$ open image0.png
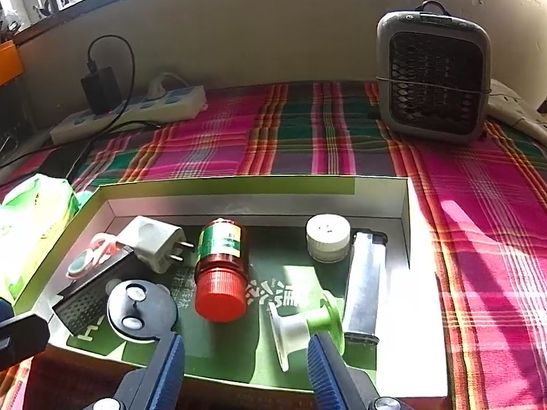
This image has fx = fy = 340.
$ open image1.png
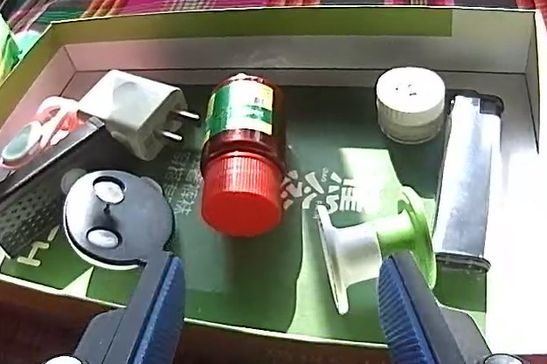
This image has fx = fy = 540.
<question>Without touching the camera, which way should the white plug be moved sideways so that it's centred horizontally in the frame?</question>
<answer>Right.</answer>
